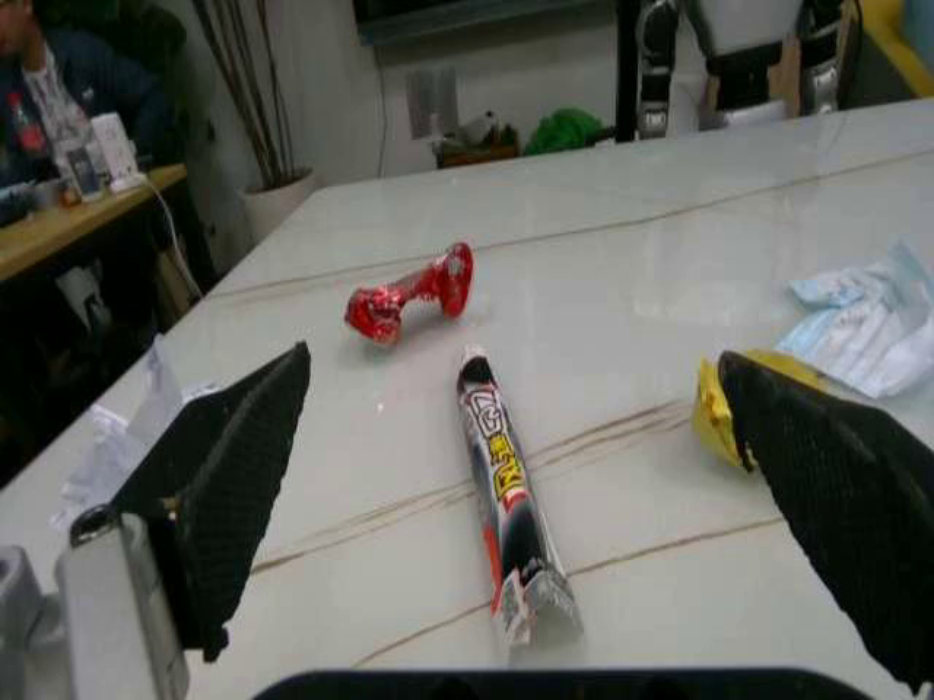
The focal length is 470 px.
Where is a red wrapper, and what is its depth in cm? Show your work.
Location: (410, 293)
Opposite edges: (353, 328), (472, 272)
Span in pixels = √((472 - 353)² + (328 - 272)²) = 132 px
Physical span ≈ 11.8 cm
Depth = focal length · physical span / span in pixels = 470 · 11.8 / 132 = 42.0 cm
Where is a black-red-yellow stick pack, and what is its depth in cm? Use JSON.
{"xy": [504, 487], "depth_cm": 26.9}
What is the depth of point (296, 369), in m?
0.11
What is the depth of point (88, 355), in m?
1.89
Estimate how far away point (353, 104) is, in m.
2.46
